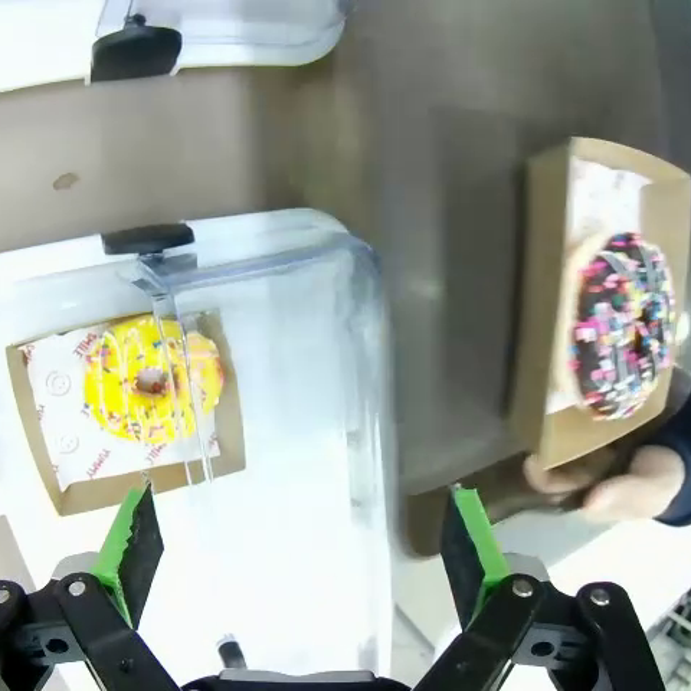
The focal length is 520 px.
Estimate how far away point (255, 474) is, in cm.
42.1
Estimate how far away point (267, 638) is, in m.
0.479
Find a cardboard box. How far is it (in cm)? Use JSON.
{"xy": [98, 493], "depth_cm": 35.4}
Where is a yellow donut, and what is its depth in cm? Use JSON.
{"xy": [134, 396], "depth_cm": 33.5}
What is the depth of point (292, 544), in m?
0.456
